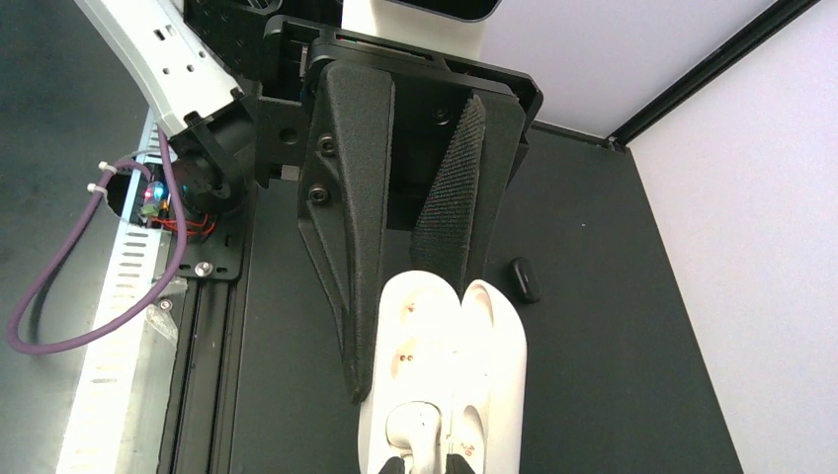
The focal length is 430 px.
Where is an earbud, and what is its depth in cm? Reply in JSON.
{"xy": [414, 422], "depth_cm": 11.1}
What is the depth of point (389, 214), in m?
0.172
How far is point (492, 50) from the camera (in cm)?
69.4
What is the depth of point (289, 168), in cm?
16.5
